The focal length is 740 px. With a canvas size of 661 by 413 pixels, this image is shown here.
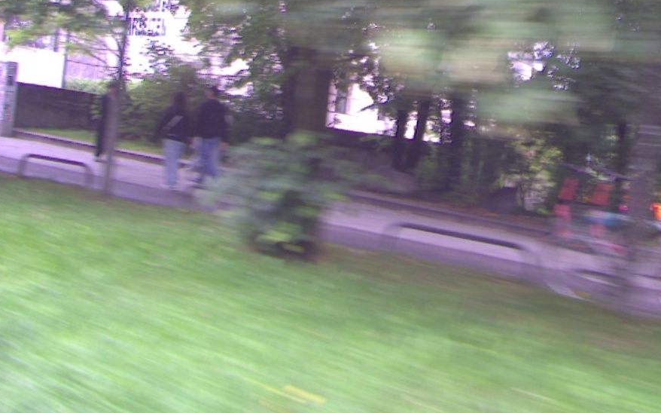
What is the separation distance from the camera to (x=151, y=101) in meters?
21.7

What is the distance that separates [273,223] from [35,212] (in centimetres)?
336

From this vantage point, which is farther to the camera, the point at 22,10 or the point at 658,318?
the point at 22,10

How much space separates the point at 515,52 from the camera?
305 cm

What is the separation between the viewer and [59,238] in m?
7.08

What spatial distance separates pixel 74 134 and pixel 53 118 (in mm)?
2256

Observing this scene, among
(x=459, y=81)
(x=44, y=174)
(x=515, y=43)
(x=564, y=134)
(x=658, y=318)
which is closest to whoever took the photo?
(x=515, y=43)

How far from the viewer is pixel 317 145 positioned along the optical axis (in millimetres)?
6983

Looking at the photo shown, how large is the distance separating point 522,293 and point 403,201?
7592 millimetres

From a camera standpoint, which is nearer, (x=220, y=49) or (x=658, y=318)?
(x=658, y=318)

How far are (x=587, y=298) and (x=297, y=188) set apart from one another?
2755 mm

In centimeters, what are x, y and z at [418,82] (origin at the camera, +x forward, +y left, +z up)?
(306, -37, 50)

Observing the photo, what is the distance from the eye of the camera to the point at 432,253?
901 cm

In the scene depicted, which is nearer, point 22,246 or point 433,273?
point 22,246

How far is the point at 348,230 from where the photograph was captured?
1027 cm

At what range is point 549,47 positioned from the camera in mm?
3278

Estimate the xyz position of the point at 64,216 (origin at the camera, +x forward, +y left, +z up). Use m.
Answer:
(8.72, 2.82, -0.09)

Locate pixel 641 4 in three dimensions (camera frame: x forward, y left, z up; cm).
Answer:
(343, -153, 96)

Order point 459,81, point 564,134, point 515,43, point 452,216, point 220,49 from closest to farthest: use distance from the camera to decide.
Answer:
point 515,43
point 459,81
point 564,134
point 452,216
point 220,49

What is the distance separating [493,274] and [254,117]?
47.8 ft

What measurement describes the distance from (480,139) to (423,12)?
34.3ft

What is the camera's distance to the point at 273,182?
21.9 feet

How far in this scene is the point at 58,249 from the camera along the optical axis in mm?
6672
